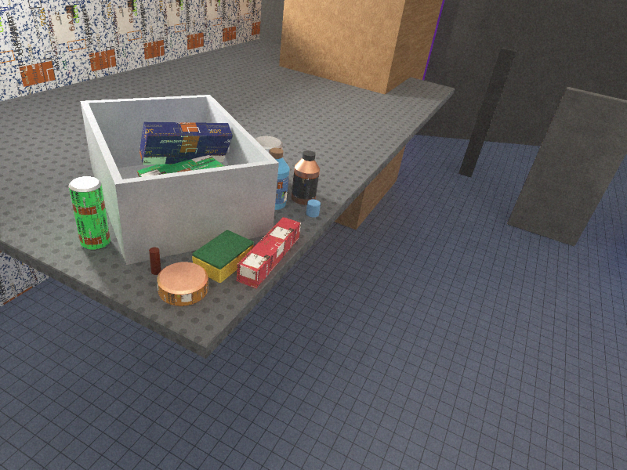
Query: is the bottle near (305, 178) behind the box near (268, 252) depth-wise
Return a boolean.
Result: True
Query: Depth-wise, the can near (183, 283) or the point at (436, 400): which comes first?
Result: can near (183, 283)
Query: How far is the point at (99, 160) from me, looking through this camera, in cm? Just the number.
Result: 90.7
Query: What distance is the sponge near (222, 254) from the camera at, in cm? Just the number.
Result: 84.1
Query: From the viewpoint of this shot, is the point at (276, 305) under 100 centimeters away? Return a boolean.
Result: False
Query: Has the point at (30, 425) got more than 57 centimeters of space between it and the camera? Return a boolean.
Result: True
